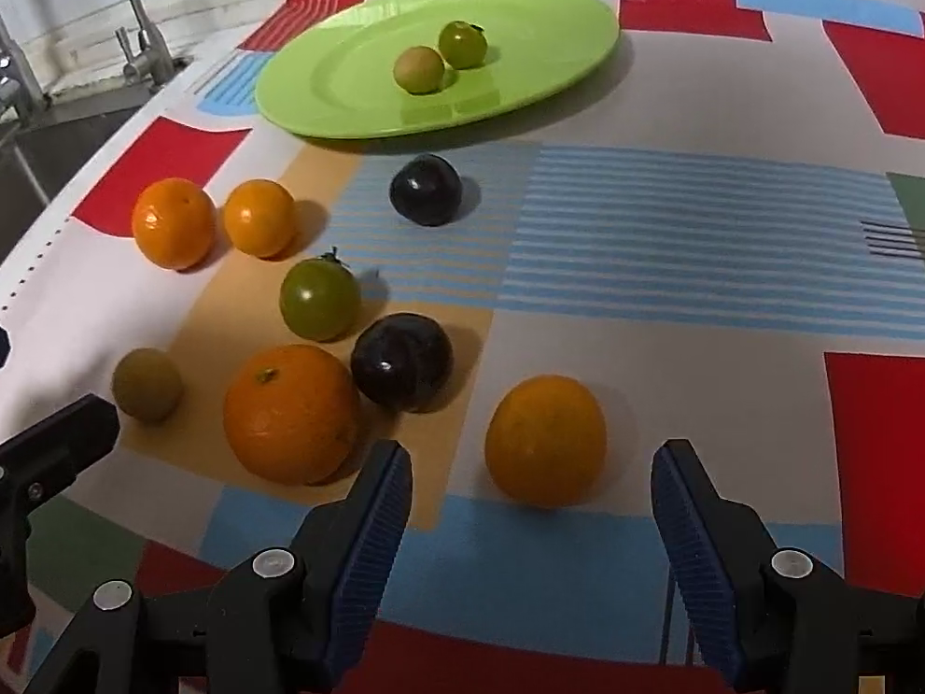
Query: What width must the gripper clear to close on the dark fruit at (400, 357)?
Result: Approximately 0.028 metres
Query: The yellow-green fruit at (147, 378) is how far from the camera?
Result: Approximately 0.162 metres
